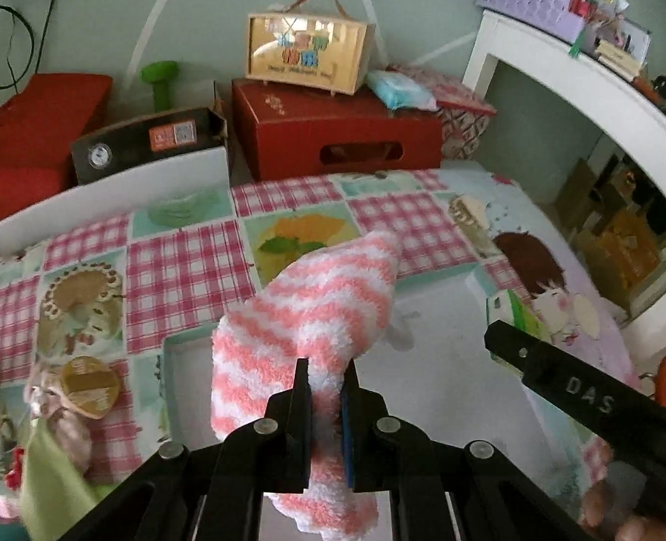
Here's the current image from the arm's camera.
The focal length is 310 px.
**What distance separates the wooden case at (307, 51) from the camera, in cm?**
40.3

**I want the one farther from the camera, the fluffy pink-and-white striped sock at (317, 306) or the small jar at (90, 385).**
small jar

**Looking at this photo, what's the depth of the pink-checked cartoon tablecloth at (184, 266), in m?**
0.261

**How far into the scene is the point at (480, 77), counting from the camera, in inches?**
22.1

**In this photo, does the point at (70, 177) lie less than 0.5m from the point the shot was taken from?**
yes

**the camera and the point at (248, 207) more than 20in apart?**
no

